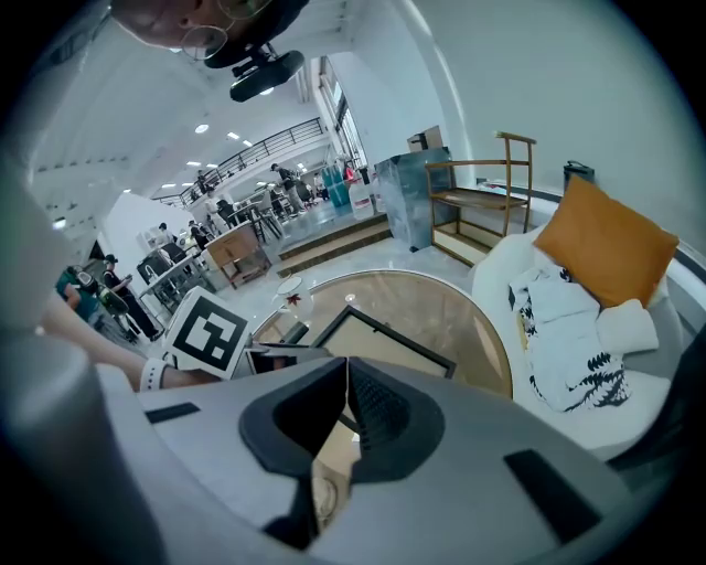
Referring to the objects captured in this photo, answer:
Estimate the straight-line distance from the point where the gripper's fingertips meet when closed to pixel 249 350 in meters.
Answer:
0.096

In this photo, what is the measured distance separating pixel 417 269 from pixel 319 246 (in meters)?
1.314

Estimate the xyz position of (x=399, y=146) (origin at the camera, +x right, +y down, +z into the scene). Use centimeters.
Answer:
(61.2, -161.8, 170.6)

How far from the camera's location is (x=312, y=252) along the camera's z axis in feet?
6.618

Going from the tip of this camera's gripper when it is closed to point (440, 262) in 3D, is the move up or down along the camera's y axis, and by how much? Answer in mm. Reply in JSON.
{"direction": "up", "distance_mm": 165}

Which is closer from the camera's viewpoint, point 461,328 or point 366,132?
point 461,328

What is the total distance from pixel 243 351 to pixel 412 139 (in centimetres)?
212.9

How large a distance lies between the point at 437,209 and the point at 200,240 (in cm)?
409.5

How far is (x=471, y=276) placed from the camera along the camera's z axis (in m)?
0.625

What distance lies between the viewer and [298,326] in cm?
39.0

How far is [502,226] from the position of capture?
903 mm

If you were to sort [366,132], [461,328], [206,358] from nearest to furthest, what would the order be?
[206,358], [461,328], [366,132]

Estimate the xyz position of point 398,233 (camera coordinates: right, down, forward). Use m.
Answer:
(0.483, -0.434, 1.598)

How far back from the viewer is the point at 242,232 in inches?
74.71

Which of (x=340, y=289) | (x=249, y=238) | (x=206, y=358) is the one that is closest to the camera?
(x=206, y=358)

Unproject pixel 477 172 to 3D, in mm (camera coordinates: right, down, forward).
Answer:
(1141, -939, 1138)

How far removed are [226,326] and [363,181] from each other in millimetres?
2644

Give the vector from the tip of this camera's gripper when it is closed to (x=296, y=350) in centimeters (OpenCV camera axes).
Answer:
(-6.1, 4.0, 8.8)

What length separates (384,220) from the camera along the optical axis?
209.6cm

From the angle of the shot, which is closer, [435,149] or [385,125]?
[435,149]

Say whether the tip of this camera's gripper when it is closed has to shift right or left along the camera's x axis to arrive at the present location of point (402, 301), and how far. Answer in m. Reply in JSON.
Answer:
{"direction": "right", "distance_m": 0.161}

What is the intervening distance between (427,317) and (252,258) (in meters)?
2.427

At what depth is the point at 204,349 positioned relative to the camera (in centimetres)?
10.9

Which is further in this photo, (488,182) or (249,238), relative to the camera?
(249,238)

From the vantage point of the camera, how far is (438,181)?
1.144 metres

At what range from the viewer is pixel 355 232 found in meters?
2.102

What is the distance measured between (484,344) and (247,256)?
2636 mm
